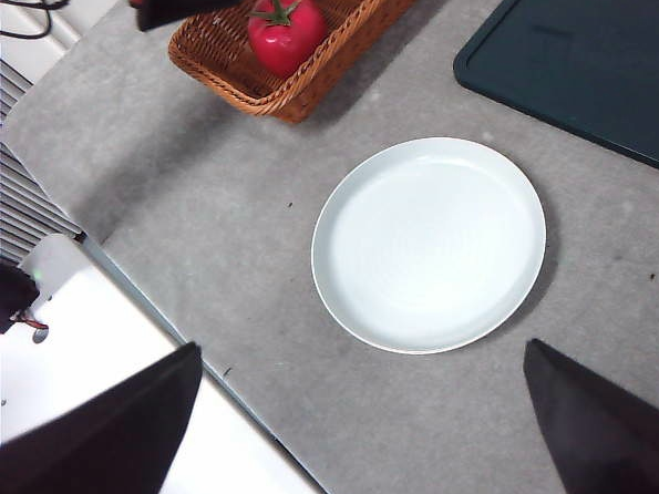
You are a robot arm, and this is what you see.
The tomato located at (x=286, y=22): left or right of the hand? Left.
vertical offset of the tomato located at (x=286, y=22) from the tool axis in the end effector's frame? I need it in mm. Up by 89 mm.
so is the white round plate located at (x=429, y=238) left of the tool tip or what No.
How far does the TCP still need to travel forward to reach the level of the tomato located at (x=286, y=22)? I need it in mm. About 401 mm.
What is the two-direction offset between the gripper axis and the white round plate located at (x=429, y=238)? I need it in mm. Right by 53 mm, then down by 76 mm.
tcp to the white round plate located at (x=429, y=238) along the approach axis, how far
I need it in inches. About 10.7 in.
